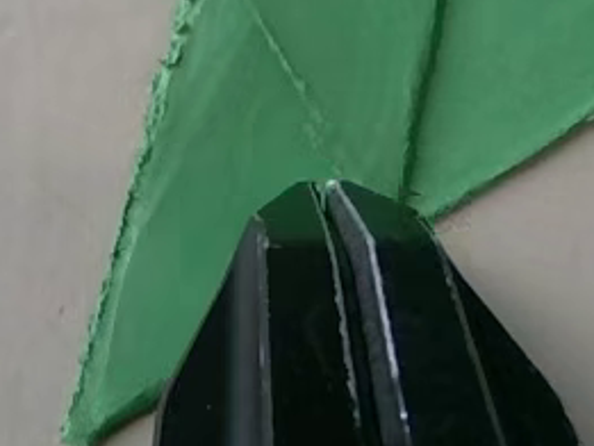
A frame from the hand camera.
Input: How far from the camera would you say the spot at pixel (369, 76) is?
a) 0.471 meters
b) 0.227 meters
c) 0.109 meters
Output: c
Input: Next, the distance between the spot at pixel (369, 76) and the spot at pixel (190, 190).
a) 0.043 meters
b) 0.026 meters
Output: b
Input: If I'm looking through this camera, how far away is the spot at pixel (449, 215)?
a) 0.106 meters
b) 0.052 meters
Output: a
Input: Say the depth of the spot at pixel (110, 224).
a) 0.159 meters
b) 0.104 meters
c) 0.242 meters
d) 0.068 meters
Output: b
